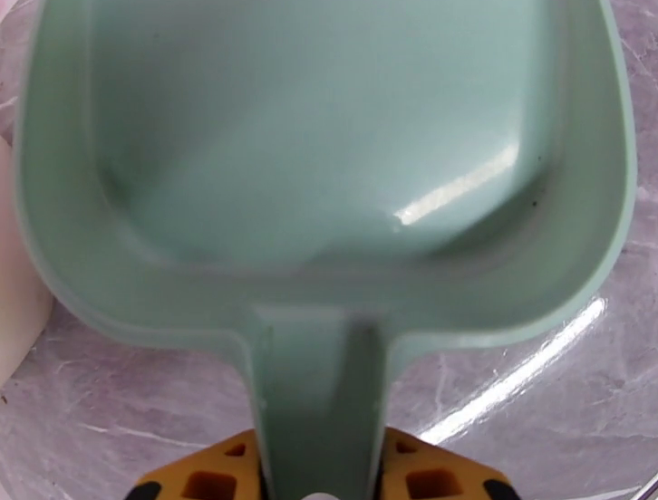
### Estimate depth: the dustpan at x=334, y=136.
~8.7 centimetres

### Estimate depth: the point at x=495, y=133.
~8.3 centimetres

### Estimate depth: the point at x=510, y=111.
~8.1 centimetres

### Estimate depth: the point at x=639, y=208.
~15.8 centimetres

